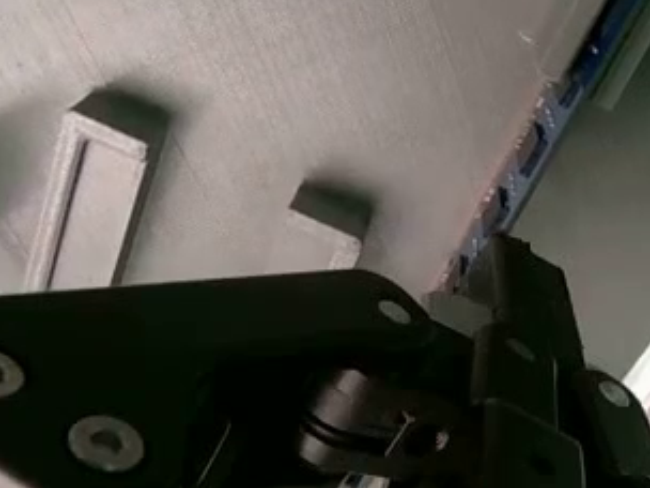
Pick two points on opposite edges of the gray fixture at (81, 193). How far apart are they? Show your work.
True span ≈ 1.8 cm
Opposite edges: (50, 184), (137, 212)
Apparent span = sqrt((137 - 50)^2 + (212 - 184)^2) = 91 px
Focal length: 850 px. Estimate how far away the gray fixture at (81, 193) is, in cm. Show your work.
Distance = focal length * true span / apparent span = 850 * 1.8 / 91 = 16.8 cm
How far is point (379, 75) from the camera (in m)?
0.17
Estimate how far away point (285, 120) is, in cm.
17.7
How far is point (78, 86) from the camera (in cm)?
17.5
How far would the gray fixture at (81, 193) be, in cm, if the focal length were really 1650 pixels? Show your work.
Distance = focal length * true span / apparent span = 1650 * 1.8 / 91 = 32.6 cm
